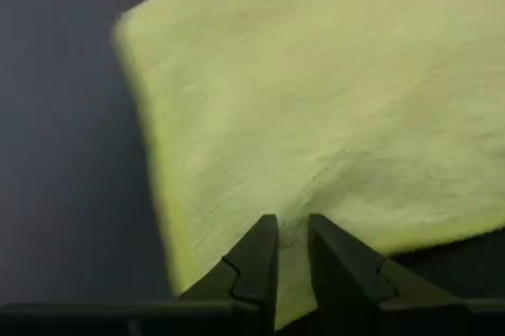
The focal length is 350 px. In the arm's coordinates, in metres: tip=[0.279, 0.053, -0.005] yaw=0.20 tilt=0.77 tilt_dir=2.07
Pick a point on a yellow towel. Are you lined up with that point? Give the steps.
Yellow towel: pixel (378, 99)
Spot straight below the gripper: (297, 236)
Gap right in the picture ≈ 0.032 m
Gap up in the picture ≈ 0.046 m
Picture right, in the arm's axes = (cos(yaw), sin(yaw)) = (cos(0.20), sin(0.20)) = (0.980, 0.199)
Picture up, in the arm's axes = (-sin(yaw), cos(yaw)) = (-0.199, 0.980)
Move = gap right · picture right + gap up · picture up = 0.032 · (0.980, 0.199) + 0.046 · (-0.199, 0.980) = (0.022, 0.051) m
Target = tip + move = (0.279, 0.053) + (0.022, 0.051) = (0.301, 0.104) m
Distance to move = √(0.022² + 0.051²) = 0.056 m
Lined up (within 0.02 m)? 0.056 ≥ 0.02, so no
